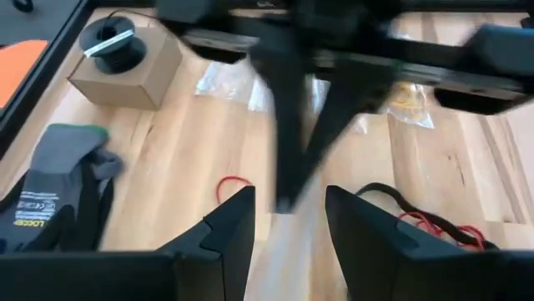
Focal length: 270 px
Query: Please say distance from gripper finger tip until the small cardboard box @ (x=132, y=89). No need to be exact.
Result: 31 centimetres
